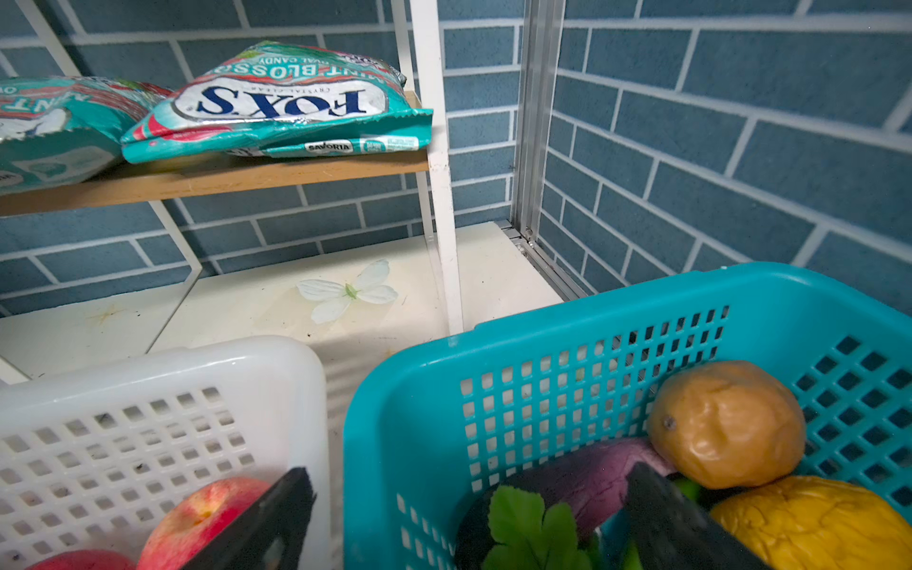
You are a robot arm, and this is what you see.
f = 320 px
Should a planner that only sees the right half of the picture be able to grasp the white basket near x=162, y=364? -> no
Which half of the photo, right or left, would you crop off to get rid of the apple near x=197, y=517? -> left
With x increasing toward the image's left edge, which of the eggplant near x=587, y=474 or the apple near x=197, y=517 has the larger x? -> the apple
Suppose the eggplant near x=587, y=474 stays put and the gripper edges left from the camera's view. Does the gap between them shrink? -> no
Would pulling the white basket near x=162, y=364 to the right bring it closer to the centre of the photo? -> yes
